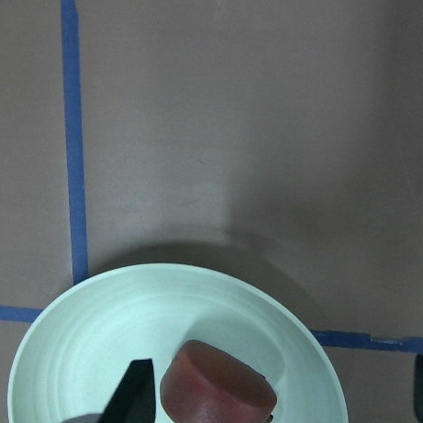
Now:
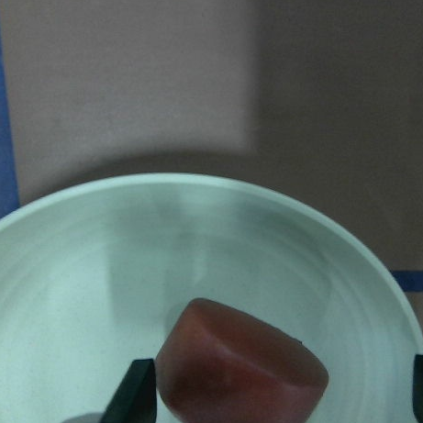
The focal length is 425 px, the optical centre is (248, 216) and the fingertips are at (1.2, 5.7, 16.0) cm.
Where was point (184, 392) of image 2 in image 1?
[176, 403]
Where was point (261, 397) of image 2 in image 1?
[223, 412]
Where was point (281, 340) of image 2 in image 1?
[244, 373]
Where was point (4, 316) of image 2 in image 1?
[74, 341]
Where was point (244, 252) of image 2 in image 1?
[225, 311]
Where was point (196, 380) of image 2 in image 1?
[183, 395]
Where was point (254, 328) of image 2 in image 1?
[226, 364]
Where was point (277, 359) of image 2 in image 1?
[237, 386]
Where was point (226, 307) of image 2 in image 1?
[211, 348]
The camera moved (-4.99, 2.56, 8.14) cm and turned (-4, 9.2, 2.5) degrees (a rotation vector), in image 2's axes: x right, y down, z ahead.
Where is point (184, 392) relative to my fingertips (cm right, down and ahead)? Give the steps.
Same point in image 1: (176, 403)
Lens distortion: small
Without the rotation = (176, 403) rotated by (4, -9.2, -2.5) degrees = (114, 380)
Shift in x = 114 - 184 = -70 px
Pixels from centre = 114 - 248 = -134 px
Depth = (focal length * move right - pixels from centre * move ahead) / shift = (425 * (-4.99) - (-134) * 8.14) / (-70) = (-2120.75 - (-1090.76)) / (-70) = -1029.99 / (-70) = 14.7 cm
Right of the camera = (x - centre x) * depth / focal length = (184 - 248) * 14.7 / 425 = -2.2 cm
Down from the camera = (y - centre y) * depth / focal length = (392 - 216) * 14.7 / 425 = 6.1 cm
Offset = (right, down, depth) - fingertips = (-2.2, 6.1, 14.7) - (1.2, 5.7, 16.0) = (-3.4, 0.4, -1.3) cm
Would closing now pinch that exact spot? maybe
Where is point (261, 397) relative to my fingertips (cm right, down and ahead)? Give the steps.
Same point in image 1: (223, 412)
Lens distortion: small
Without the rotation = (223, 412) rotated by (4, -9.2, -2.5) degrees = (163, 383)
Shift in x = 163 - 261 = -98 px
Pixels from centre = 163 - 248 = -85 px
Depth = (focal length * move right - pixels from centre * move ahead) / shift = (425 * (-4.99) - (-85) * 8.14) / (-98) = (-2120.75 - (-691.9)) / (-98) = -1428.85 / (-98) = 14.6 cm
Right of the camera = (x - centre x) * depth / focal length = (261 - 248) * 14.6 / 425 = 0.4 cm
Down from the camera = (y - centre y) * depth / focal length = (397 - 216) * 14.6 / 425 = 6.2 cm
Offset = (right, down, depth) - fingertips = (0.4, 6.2, 14.6) - (1.2, 5.7, 16.0) = (-0.8, 0.5, -1.4) cm
Would closing now pinch that exact spot? yes
